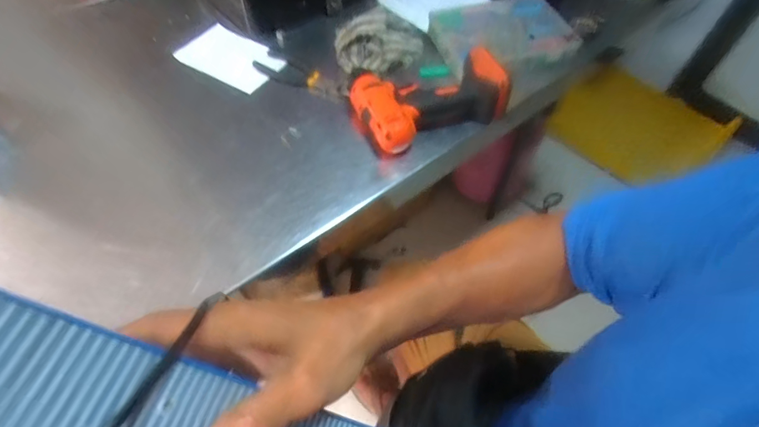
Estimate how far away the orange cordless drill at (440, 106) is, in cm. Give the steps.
Edge pixels: (353, 120), (510, 83)
Physical size ≈ 20.8 cm
Apparent size = √((510 − 353)² + (120 − 83)²) = 161 px
Focal length ≈ 410 px
Depth = focal length × physical size / apparent size = 410 × 20.8 / 161 = 53.0 cm
